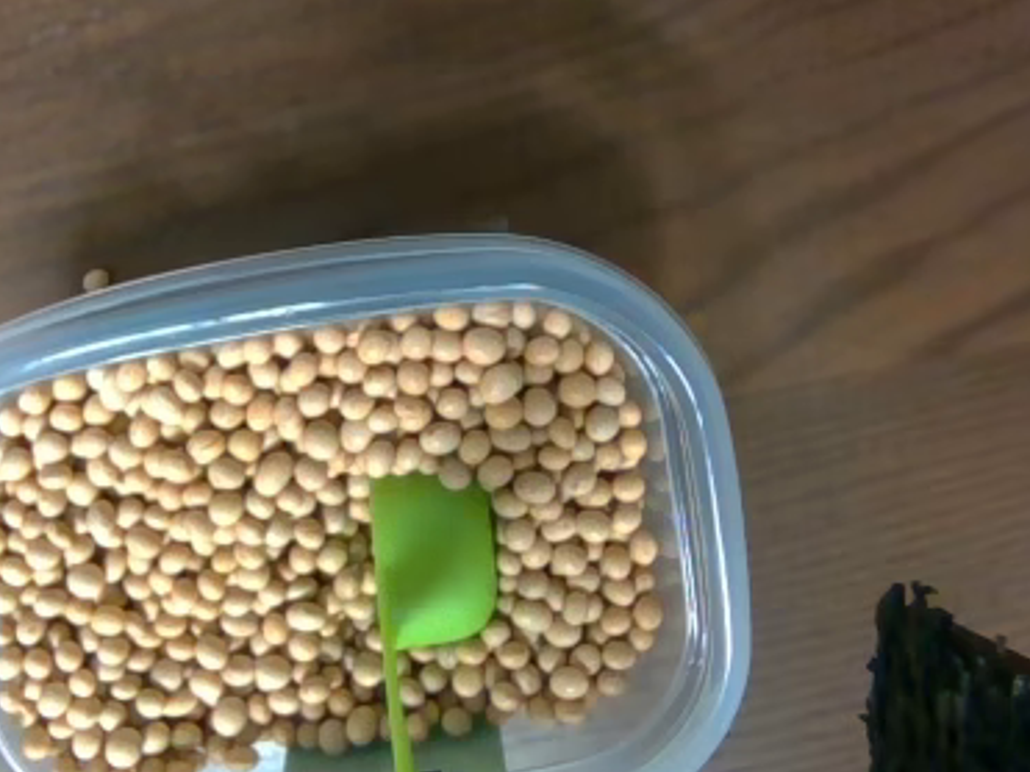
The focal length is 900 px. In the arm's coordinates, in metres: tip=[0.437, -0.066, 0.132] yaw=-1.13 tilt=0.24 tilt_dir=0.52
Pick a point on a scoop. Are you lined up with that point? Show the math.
Scoop: pixel (431, 520)
Spot straight below the gripper: (398, 495)
Error right in the image ~ 0.007 m
Error up in the image ~ -0.004 m
Image right, in the arm's axes = (cos(yaw), sin(yaw)) = (cos(-1.13), sin(-1.13)) = (0.427, -0.904)
Image up, in the arm's axes = (-sin(yaw), cos(yaw)) = (0.904, 0.427)
Move = error right * image right + error up * image up = 0.007 * (0.427, -0.904) + (-0.004) * (0.904, 0.427) = (-0.001, -0.008) m
Goal = tip + move = (0.437, -0.066) + (-0.001, -0.008) = (0.436, -0.074) m
Distance to move = sqrt((-0.001)**2 + (-0.008)**2) = 0.008 m
Lined up (within 0.02 m)? 0.008 < 0.02, so yes
